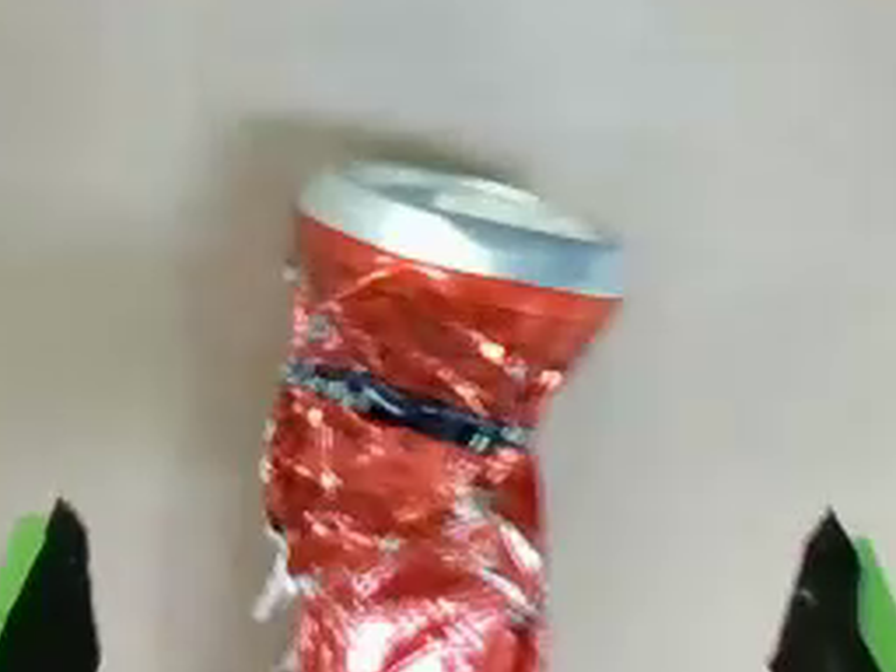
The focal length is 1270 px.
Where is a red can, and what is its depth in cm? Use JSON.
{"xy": [456, 292], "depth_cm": 16.3}
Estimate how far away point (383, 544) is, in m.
0.18
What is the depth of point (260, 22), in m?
0.20
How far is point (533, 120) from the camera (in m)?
0.21
